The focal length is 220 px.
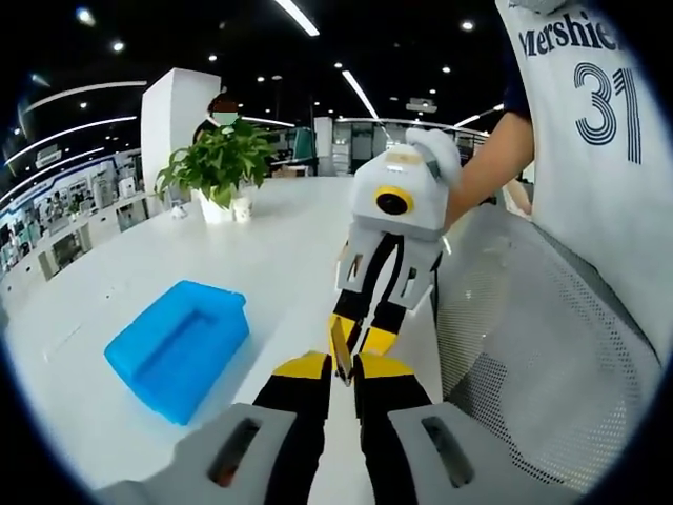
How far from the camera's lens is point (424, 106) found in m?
4.200

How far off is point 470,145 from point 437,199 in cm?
624.5

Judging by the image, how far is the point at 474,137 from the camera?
4.493 metres

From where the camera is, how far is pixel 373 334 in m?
0.156

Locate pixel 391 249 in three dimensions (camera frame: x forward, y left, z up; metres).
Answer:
(0.204, -0.047, 0.004)

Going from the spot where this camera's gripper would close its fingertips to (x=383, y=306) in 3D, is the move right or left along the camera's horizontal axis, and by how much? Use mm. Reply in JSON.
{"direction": "right", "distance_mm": 29}

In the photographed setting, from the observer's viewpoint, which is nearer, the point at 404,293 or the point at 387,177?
the point at 387,177

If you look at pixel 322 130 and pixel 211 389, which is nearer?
pixel 211 389

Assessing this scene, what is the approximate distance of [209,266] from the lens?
0.397m

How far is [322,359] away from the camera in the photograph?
0.098 metres

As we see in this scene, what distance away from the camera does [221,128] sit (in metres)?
0.551

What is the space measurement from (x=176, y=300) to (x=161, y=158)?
336.7 centimetres

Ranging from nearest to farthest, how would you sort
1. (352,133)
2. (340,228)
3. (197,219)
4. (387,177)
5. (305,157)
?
1. (387,177)
2. (340,228)
3. (197,219)
4. (305,157)
5. (352,133)

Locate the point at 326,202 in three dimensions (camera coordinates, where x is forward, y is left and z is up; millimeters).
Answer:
(893, 59, 212)

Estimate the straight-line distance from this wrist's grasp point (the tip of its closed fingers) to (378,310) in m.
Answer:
0.057

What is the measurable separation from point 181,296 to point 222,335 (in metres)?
0.115

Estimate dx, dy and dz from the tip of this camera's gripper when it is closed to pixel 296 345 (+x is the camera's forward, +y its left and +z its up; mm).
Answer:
(122, 55, -47)

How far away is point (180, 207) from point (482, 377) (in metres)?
1.085

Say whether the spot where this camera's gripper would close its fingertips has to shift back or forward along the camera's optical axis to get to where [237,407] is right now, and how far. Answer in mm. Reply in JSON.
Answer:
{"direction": "back", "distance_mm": 63}

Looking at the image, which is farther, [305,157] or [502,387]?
[305,157]

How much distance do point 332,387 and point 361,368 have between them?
0.126m

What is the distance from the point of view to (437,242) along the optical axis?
17.4cm

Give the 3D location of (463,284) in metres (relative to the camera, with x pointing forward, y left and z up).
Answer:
(0.278, -0.173, -0.043)

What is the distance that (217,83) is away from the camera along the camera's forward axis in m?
2.493

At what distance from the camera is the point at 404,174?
0.134 meters

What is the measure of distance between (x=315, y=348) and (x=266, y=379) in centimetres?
6.7

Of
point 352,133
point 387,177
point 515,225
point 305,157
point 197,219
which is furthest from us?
point 352,133
